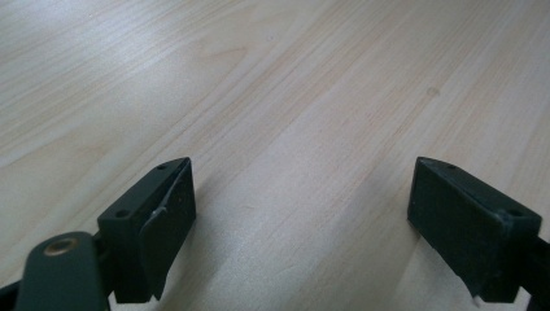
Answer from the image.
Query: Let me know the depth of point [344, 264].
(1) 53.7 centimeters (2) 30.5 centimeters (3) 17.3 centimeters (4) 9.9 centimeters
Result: (4) 9.9 centimeters
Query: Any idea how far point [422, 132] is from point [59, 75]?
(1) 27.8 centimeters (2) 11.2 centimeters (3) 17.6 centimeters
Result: (3) 17.6 centimeters
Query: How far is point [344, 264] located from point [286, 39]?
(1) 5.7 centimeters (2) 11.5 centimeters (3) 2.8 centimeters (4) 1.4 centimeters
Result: (2) 11.5 centimeters
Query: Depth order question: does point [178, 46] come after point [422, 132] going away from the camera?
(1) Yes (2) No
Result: (1) Yes
